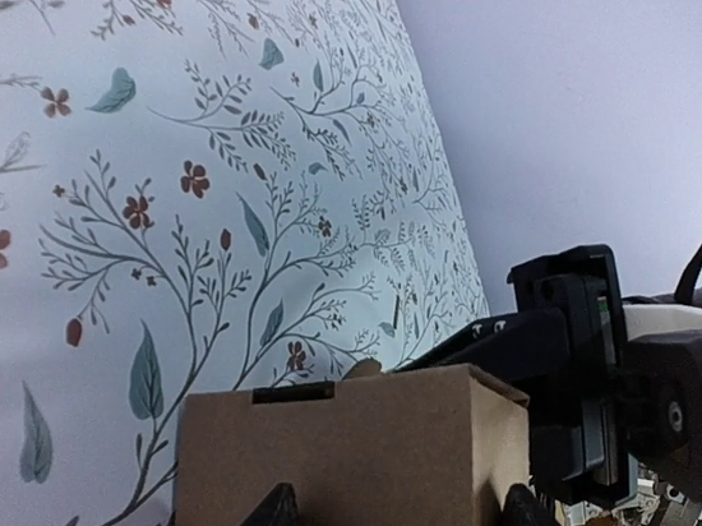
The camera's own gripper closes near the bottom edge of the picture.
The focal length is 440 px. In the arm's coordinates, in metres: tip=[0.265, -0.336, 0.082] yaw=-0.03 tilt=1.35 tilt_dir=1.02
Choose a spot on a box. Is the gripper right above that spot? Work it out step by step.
Box: at (401, 462)
Going straight down, the gripper lands at: (401, 508)
Gap right in the image ≈ -0.001 m
Gap up in the image ≈ 0.011 m
Image right, in the arm's axes = (cos(yaw), sin(yaw)) = (cos(-0.03), sin(-0.03)) = (1.000, -0.030)
Image up, in the arm's axes = (-sin(yaw), cos(yaw)) = (0.030, 1.000)
Move = gap right × image right + gap up × image up = -0.001 × (1.000, -0.030) + 0.011 × (0.030, 1.000) = (-0.001, 0.011) m
New position = tip + move = (0.265, -0.336) + (-0.001, 0.011) = (0.264, -0.325) m
Length of the move = √((-0.001)² + 0.011²) = 0.011 m
Lined up (within 0.02 m)? 0.011 < 0.02, so yes
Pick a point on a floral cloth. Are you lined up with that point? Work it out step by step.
Floral cloth: at (229, 213)
Going straight down, the gripper lands at: (401, 508)
Gap right in the image ≈ -0.005 m
Gap up in the image ≈ 0.117 m
Image right, in the arm's axes = (cos(yaw), sin(yaw)) = (cos(-0.03), sin(-0.03)) = (1.000, -0.030)
Image up, in the arm's axes = (-sin(yaw), cos(yaw)) = (0.030, 1.000)
Move = gap right × image right + gap up × image up = -0.005 × (1.000, -0.030) + 0.117 × (0.030, 1.000) = (-0.001, 0.117) m
New position = tip + move = (0.265, -0.336) + (-0.001, 0.117) = (0.264, -0.219) m
Length of the move = √((-0.001)² + 0.117²) = 0.117 m
Lined up (within 0.02 m)? 0.117 ≥ 0.02, so no
